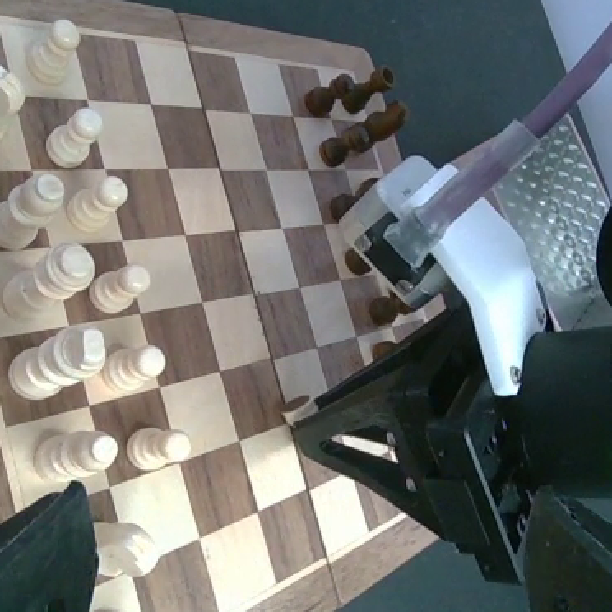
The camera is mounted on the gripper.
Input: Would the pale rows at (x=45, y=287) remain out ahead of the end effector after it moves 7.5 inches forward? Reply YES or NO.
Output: NO
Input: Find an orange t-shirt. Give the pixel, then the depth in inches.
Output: not in frame
